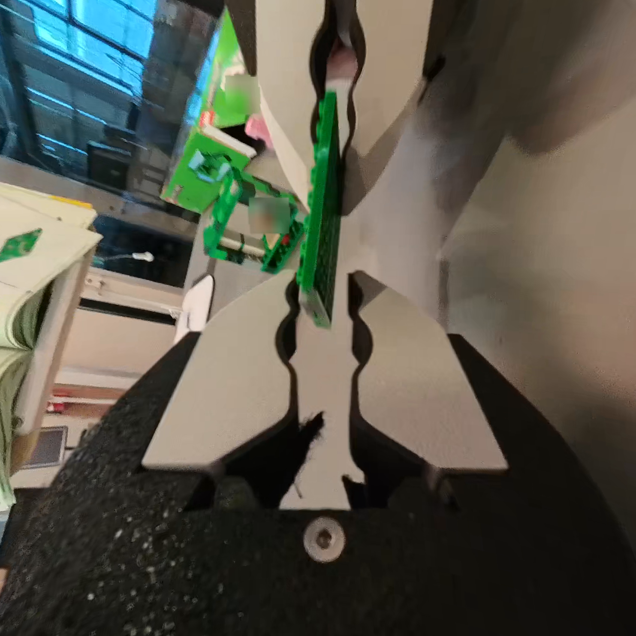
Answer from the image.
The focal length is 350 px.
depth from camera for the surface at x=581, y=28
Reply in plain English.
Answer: About 121 millimetres from the camera.
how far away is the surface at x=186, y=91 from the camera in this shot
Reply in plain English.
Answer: It's 3560 millimetres away.
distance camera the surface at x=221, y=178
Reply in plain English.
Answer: 508 millimetres from the camera.
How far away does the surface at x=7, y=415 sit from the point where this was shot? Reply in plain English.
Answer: Maybe 368 millimetres.
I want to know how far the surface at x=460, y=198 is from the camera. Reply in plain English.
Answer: Its depth is about 152 millimetres.
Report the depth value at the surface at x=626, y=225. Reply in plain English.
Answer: Maybe 99 millimetres.
